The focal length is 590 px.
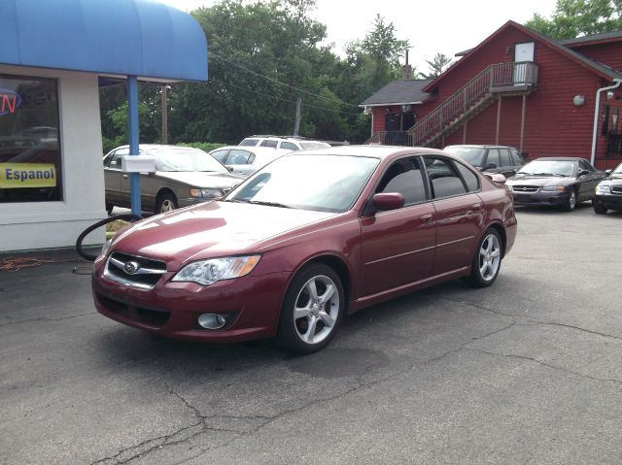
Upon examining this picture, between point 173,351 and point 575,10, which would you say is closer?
point 173,351

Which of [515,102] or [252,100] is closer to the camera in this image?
[515,102]

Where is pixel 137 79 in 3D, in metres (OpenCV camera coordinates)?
(-2.49, -2.21, 8.55)

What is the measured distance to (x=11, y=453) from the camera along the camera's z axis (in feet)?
10.2

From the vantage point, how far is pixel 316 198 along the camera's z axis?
204 inches

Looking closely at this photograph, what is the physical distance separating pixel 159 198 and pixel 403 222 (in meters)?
6.91

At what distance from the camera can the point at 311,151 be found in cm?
606

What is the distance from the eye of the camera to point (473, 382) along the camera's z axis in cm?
407

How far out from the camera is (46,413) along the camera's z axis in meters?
3.56

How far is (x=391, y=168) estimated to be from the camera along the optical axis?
18.0 ft

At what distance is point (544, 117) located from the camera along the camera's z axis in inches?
1052

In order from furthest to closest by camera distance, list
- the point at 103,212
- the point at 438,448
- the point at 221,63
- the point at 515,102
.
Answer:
1. the point at 221,63
2. the point at 515,102
3. the point at 103,212
4. the point at 438,448

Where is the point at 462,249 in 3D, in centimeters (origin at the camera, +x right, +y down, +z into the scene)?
(156, 17, 614)

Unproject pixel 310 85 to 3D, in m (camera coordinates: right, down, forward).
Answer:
(-0.05, -14.21, 57.59)

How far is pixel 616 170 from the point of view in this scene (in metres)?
15.0

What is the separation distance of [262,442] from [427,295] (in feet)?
11.5

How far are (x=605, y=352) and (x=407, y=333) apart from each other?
1.56 metres

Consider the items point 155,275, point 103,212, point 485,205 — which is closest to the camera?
point 155,275

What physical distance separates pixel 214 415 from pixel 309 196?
7.43ft

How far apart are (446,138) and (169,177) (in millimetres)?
21369

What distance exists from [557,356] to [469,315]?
3.78 ft

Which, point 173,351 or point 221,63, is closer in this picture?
point 173,351

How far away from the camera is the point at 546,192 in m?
15.1
